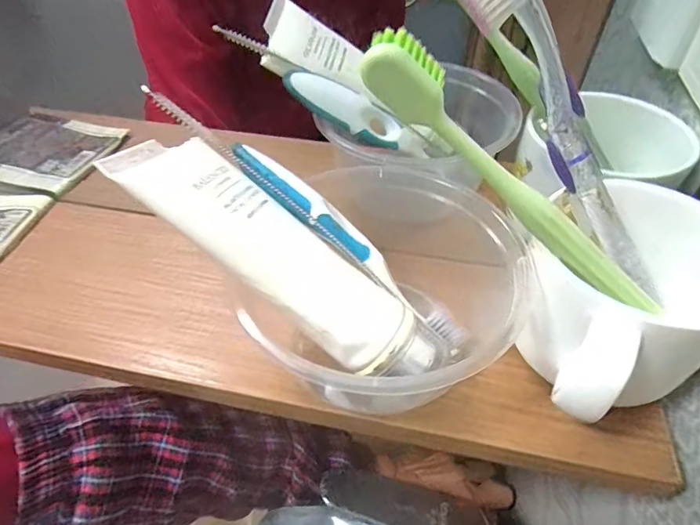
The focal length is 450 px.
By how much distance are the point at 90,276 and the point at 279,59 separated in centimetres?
15.8

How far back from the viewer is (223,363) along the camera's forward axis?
0.211m

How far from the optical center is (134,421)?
271 mm

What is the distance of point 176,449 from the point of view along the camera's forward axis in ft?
0.931

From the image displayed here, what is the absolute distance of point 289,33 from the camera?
0.243 m

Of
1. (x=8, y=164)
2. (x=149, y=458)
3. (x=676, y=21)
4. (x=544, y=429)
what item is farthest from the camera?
(x=8, y=164)

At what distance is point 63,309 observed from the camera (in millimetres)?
233

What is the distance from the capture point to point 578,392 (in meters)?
0.150

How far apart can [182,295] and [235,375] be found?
0.061 m

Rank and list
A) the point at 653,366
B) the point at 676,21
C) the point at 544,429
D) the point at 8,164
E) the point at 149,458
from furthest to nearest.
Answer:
the point at 8,164, the point at 149,458, the point at 676,21, the point at 544,429, the point at 653,366

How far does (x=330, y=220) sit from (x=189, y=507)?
0.241 metres

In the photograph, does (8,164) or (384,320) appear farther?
(8,164)

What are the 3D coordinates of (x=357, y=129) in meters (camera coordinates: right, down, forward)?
(0.004, -0.073, 0.246)

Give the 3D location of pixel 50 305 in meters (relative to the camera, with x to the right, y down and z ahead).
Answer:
(-0.157, 0.023, 0.234)

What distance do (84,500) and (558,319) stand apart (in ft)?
0.849

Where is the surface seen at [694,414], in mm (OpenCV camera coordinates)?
(146, 65, 190)

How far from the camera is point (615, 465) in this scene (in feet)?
0.582

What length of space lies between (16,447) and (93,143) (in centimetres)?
21.3

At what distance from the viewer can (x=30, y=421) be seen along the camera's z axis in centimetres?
24.6

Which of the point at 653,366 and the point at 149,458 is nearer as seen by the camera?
the point at 653,366

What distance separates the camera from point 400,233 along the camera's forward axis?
26.7 centimetres

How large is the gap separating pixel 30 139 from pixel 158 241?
6.41 inches
